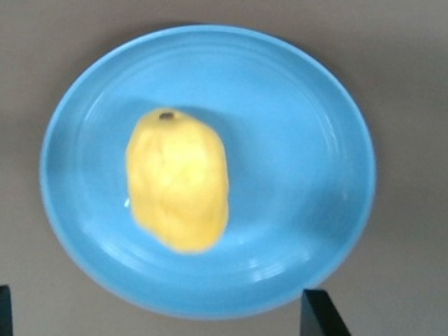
Prompt: How far should you strafe to line up with the plate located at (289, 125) (millimetres)?
Response: 69 mm right

Prompt: how much further forward from the jaw tips to the plate
(in millimetres)
Response: Approx. 133 mm

Prompt: How much up-down offset separates the plate from the TCP's approach line in the tool frame (millimetres)?
Response: 42 mm up

